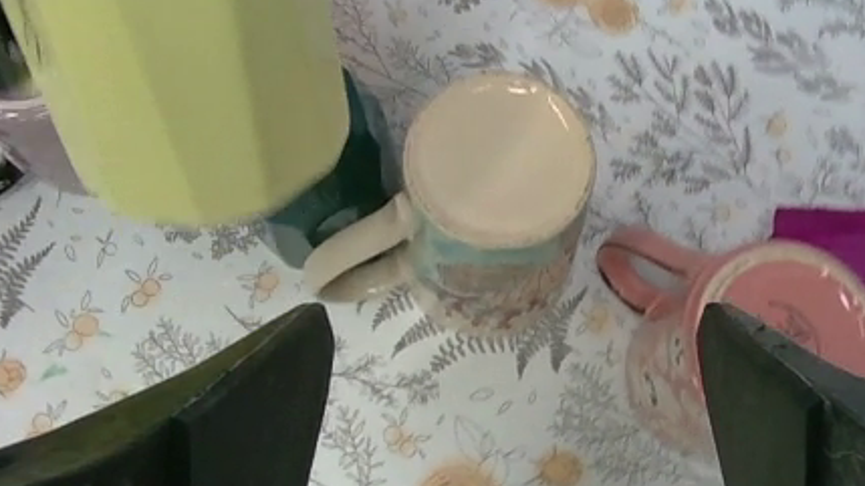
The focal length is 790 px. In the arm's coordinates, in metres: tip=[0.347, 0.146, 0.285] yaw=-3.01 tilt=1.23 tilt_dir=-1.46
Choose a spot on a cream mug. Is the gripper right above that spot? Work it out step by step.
Cream mug: pixel (480, 230)
Going straight down, the gripper lands at: (480, 452)
Error right in the image ≈ -0.003 m
Error up in the image ≈ 0.067 m
Image right, in the arm's axes = (cos(yaw), sin(yaw)) = (cos(-3.01), sin(-3.01)) = (-0.991, -0.131)
Image up, in the arm's axes = (-sin(yaw), cos(yaw)) = (0.131, -0.991)
Move = error right * image right + error up * image up = -0.003 * (-0.991, -0.131) + 0.067 * (0.131, -0.991) = (0.012, -0.066) m
Target = tip + move = (0.347, 0.146) + (0.012, -0.066) = (0.359, 0.080) m
Distance to move = sqrt(0.012^2 + (-0.066)^2) = 0.067 m
Lined up (within 0.02 m)? 0.067 >= 0.02, so no
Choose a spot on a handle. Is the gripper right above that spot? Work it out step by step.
Handle: pixel (628, 245)
Going straight down, the gripper lands at: (480, 452)
Error right in the image ≈ 0.067 m
Error up in the image ≈ 0.089 m
Image right, in the arm's axes = (cos(yaw), sin(yaw)) = (cos(-3.01), sin(-3.01)) = (-0.991, -0.131)
Image up, in the arm's axes = (-sin(yaw), cos(yaw)) = (0.131, -0.991)
Move = error right * image right + error up * image up = 0.067 * (-0.991, -0.131) + 0.089 * (0.131, -0.991) = (-0.055, -0.097) m
Target = tip + move = (0.347, 0.146) + (-0.055, -0.097) = (0.292, 0.049) m
Distance to move = sqrt((-0.055)^2 + (-0.097)^2) = 0.112 m
Lined up (within 0.02 m)? 0.112 >= 0.02, so no
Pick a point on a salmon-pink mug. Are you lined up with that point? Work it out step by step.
Salmon-pink mug: pixel (789, 285)
Going straight down, the gripper lands at: (480, 452)
Error right in the image ≈ 0.122 m
Error up in the image ≈ 0.054 m
Image right, in the arm's axes = (cos(yaw), sin(yaw)) = (cos(-3.01), sin(-3.01)) = (-0.991, -0.131)
Image up, in the arm's axes = (-sin(yaw), cos(yaw)) = (0.131, -0.991)
Move = error right * image right + error up * image up = 0.122 * (-0.991, -0.131) + 0.054 * (0.131, -0.991) = (-0.114, -0.069) m
Target = tip + move = (0.347, 0.146) + (-0.114, -0.069) = (0.233, 0.077) m
Distance to move = sqrt((-0.114)^2 + (-0.069)^2) = 0.133 m
Lined up (within 0.02 m)? 0.133 >= 0.02, so no
